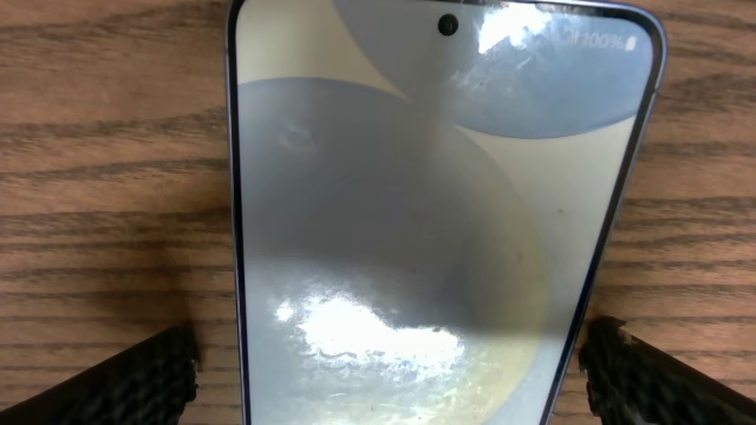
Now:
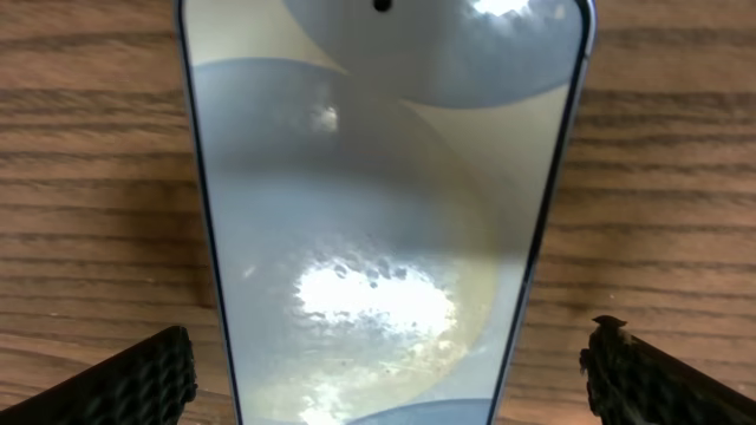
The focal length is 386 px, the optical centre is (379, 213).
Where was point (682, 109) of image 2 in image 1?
[699, 212]
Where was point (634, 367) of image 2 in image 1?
on the gripper
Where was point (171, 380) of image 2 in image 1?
on the gripper
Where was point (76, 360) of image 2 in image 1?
out of view
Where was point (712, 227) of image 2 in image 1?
[737, 317]
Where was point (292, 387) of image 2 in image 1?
out of view
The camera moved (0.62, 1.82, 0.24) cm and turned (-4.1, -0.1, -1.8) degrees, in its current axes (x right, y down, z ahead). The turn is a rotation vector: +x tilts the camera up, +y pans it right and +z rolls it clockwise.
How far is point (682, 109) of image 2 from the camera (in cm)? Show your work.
Match in image 1: (699, 212)
Lens distortion: small
Without the rotation = (699, 212) rotated by (4.1, 0.1, 1.8) degrees = (701, 194)
Parallax in y = 194 - 109 = 85 px
Pixels from centre = 194 - 213 = -19 px
Depth = (focal length * move down - pixels from centre * move ahead) / parallax = (386 * 1.82 - (-19) * 0.24) / 85 = (702.52 - (-4.56)) / 85 = 707.08 / 85 = 8.3 cm
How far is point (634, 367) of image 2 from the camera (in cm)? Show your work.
Match in image 1: it moves with the camera, so can't triangulate
Estimated depth ~ 7.7 cm
